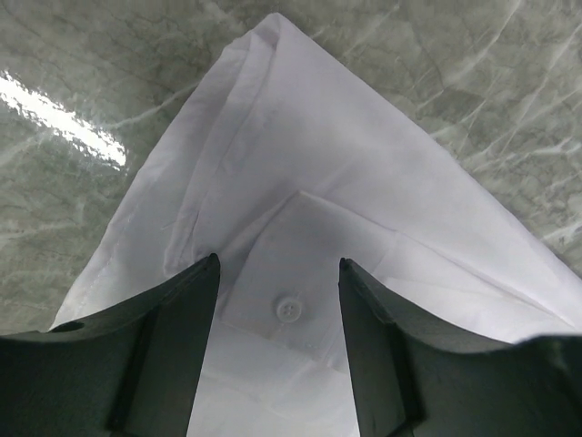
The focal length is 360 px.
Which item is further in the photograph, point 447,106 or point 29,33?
point 447,106

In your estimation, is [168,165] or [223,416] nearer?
[168,165]

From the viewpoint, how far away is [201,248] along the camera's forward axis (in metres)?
0.145

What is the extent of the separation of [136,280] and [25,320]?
4.9 cm

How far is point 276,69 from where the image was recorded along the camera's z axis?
124 millimetres

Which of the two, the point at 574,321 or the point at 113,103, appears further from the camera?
the point at 574,321

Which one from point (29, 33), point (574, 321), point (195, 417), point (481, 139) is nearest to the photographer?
point (29, 33)

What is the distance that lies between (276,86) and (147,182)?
0.058 meters

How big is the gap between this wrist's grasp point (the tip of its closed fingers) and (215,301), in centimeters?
3.1

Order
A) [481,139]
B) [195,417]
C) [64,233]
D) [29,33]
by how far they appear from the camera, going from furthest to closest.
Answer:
[195,417], [481,139], [64,233], [29,33]

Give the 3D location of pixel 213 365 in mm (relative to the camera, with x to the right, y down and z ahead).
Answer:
(-37, 70, 171)

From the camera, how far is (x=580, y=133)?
167mm

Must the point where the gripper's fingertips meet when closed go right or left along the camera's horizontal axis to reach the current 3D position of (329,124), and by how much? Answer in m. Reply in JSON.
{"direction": "right", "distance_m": 0.021}

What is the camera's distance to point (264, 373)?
180 millimetres

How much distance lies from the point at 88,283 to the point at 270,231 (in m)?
0.076

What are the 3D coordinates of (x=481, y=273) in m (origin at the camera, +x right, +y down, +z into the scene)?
(0.103, 0.028, 0.189)

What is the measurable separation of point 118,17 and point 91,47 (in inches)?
0.49

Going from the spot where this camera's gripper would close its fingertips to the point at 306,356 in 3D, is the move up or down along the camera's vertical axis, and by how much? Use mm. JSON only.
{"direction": "down", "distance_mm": 51}

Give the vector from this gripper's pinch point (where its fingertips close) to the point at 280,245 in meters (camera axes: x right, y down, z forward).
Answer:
(0.002, -0.007, 0.004)

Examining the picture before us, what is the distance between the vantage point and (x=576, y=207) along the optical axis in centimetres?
18.9

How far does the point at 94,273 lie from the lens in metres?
0.141

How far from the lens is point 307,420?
201 millimetres

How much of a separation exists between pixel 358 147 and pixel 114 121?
3.54 inches

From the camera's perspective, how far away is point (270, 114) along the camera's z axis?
12.9 centimetres

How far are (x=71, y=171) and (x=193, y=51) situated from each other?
0.059 m

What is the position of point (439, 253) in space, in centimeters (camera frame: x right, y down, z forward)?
(7.5, 1.6, 17.7)

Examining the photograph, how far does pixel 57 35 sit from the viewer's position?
105mm
